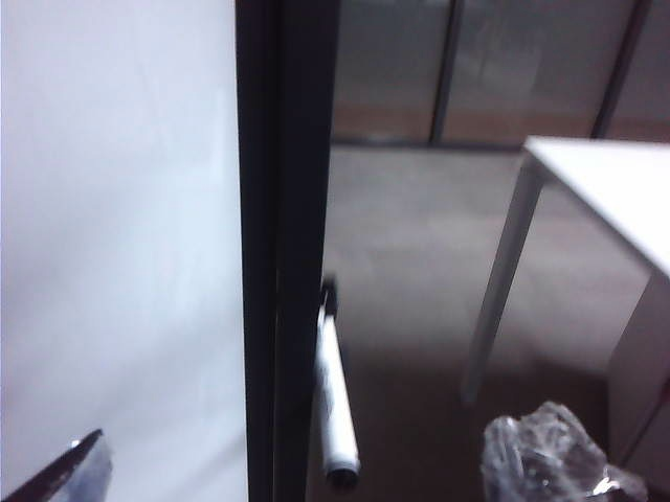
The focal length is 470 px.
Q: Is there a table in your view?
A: Yes, on the right
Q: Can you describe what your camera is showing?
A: I see a pale panel beside a dark vertical frame, a white cylindrical object with dark ends next to the frame, a white table on the right, and framed panels across the floor in the background.
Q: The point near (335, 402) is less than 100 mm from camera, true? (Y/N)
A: N.
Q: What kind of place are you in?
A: An indoor, office-like room
